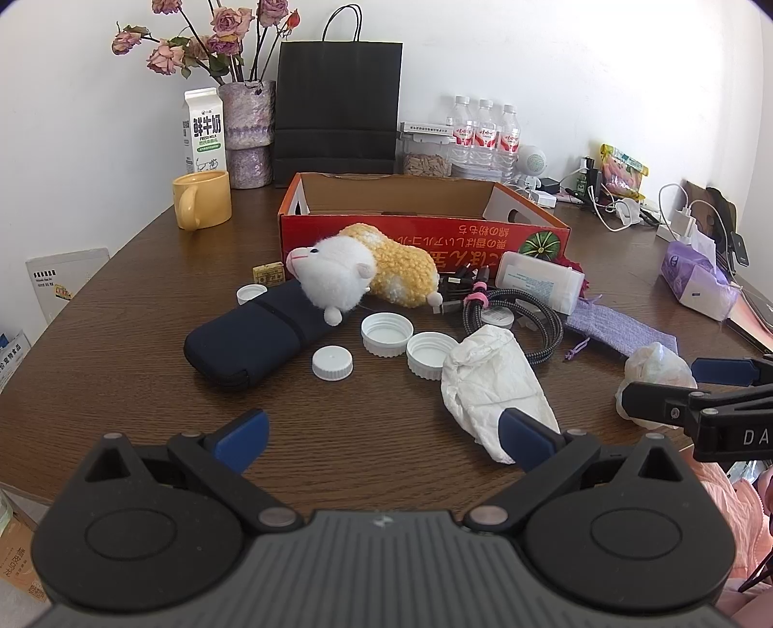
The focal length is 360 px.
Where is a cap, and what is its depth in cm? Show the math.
Location: (387, 334)
Edges: (361, 335), (412, 335)
Apparent size = 412 - 361 = 51 px
Actual size: about 4.0 cm
Depth = focal length * actual size / apparent size = 360 * 4.0 / 51 = 28.2 cm
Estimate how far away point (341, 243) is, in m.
0.275
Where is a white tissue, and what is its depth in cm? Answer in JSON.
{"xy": [493, 382], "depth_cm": 23.6}
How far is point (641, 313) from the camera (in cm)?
37.5
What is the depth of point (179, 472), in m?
0.079
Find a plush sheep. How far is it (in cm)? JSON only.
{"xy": [363, 278], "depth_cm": 26.4}
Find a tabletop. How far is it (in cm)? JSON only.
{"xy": [121, 338], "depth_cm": 27.1}
